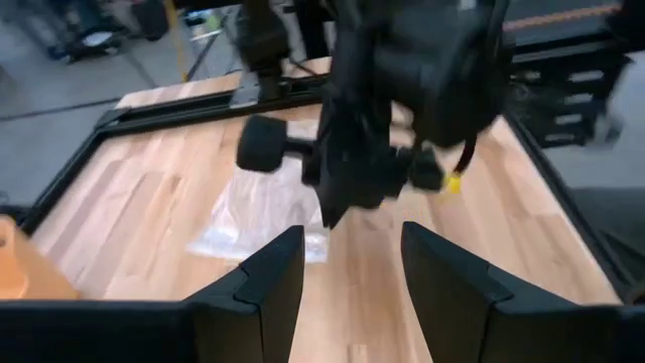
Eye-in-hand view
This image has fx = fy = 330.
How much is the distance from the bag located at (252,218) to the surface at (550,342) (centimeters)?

Approx. 41 cm.

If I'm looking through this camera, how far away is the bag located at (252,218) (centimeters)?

Approx. 44 cm.

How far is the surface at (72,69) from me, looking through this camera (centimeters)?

Approx. 349 cm.

